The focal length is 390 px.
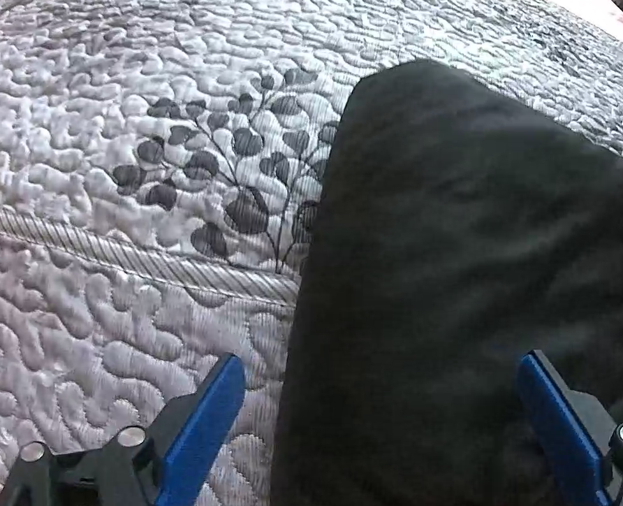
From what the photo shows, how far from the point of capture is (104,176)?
22.5 centimetres

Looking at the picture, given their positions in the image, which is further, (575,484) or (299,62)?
(299,62)

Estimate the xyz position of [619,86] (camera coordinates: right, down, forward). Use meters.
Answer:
(0.427, -0.243, 0.390)

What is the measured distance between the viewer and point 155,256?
21.0cm

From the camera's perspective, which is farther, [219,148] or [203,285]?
[219,148]

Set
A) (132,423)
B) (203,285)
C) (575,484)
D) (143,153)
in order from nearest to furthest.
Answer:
(575,484) → (132,423) → (203,285) → (143,153)

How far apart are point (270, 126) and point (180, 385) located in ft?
0.558

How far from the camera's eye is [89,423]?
16.8 cm

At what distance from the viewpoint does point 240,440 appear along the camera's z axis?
6.88 inches

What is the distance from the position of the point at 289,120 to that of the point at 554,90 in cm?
29.8

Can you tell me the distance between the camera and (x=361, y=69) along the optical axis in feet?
0.967

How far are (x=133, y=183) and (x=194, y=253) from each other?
0.065 metres

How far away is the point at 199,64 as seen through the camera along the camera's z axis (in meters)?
0.276

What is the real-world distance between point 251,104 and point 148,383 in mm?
191

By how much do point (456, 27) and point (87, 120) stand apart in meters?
0.378

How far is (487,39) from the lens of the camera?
35.9cm

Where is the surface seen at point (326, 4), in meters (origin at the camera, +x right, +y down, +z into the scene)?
(0.005, -0.252, 0.340)

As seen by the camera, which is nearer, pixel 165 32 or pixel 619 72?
pixel 165 32

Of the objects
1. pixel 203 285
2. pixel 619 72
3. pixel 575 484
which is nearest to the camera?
pixel 575 484

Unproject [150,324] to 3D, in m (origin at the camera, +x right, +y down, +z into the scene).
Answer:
(-0.087, 0.037, 0.195)

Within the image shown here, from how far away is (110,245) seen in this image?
209 mm

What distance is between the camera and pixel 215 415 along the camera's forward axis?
0.098 meters

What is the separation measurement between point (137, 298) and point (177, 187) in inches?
2.79
